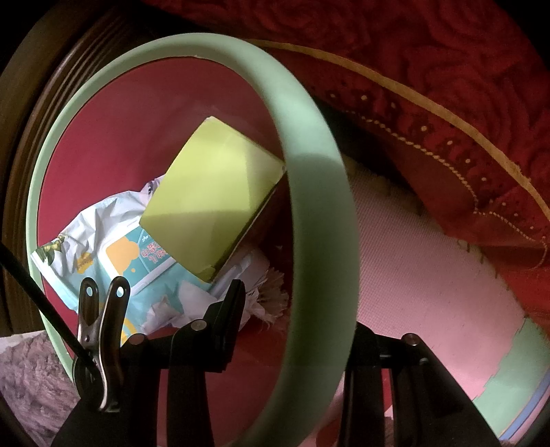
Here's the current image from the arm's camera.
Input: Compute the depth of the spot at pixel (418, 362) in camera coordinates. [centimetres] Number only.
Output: 5.5
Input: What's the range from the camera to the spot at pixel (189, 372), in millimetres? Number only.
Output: 51
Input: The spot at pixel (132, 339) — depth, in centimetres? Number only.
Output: 6.1
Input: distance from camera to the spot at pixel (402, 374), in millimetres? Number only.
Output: 57
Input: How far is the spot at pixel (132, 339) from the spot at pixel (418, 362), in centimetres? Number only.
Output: 11.5
